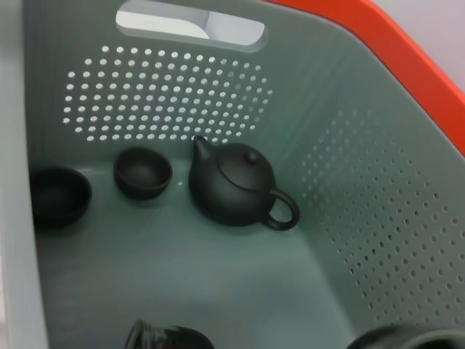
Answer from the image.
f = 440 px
**The dark teapot near column 233, row 185 less wide than 5.6cm?**
no

